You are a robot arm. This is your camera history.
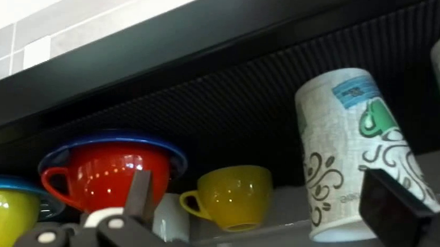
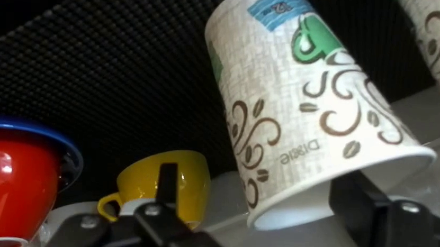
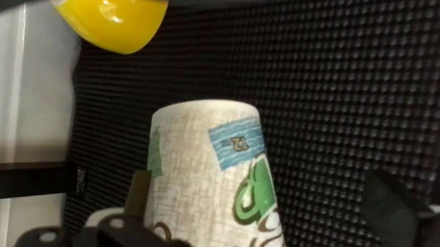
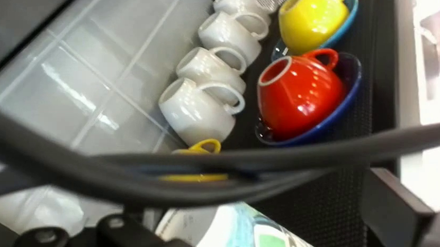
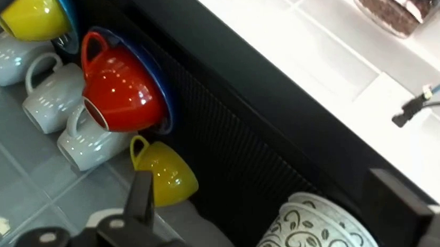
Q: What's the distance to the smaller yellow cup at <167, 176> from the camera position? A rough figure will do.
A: 0.51m, roughly.
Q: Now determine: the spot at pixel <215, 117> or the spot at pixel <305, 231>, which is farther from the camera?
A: It would be the spot at pixel <215, 117>.
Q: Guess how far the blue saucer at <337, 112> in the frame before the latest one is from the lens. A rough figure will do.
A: 0.39m from the camera.
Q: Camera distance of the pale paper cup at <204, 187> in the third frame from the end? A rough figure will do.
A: Approximately 0.18m.
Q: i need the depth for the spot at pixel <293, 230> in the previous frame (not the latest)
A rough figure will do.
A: Roughly 0.35m.
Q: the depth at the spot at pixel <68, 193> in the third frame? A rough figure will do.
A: That's 0.36m.
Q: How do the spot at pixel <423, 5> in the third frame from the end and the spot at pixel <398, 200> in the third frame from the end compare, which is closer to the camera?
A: Pretty sure it's the spot at pixel <398, 200> in the third frame from the end.
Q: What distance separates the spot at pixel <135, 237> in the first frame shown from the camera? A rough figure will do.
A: The camera is 0.11m from the spot at pixel <135, 237> in the first frame shown.
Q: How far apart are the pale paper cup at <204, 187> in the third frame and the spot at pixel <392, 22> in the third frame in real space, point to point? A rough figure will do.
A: Just about 0.11m.
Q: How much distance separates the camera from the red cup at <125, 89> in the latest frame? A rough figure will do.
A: 0.37m or so.
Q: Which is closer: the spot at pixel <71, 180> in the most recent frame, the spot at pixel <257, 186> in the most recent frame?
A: The spot at pixel <257, 186> in the most recent frame, I think.
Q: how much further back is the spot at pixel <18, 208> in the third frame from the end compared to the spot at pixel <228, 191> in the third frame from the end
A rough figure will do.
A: 0.17m more distance.
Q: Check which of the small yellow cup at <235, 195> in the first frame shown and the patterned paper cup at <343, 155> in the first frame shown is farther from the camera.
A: Looks like the small yellow cup.
